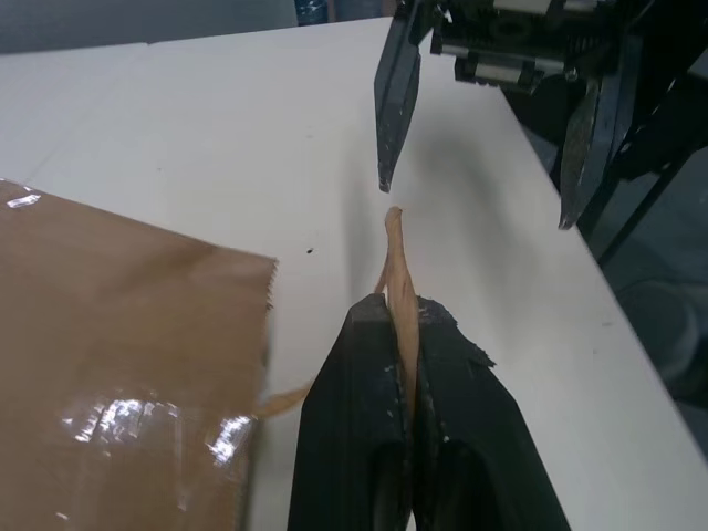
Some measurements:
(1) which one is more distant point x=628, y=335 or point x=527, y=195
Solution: Point x=527, y=195.
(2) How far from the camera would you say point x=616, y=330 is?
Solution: 19.2 centimeters.
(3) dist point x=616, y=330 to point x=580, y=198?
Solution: 9.3 centimeters.
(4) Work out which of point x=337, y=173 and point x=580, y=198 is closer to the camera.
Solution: Point x=580, y=198.
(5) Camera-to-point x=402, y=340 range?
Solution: 7.2 centimeters.
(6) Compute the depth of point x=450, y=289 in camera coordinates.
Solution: 21.4 centimeters.
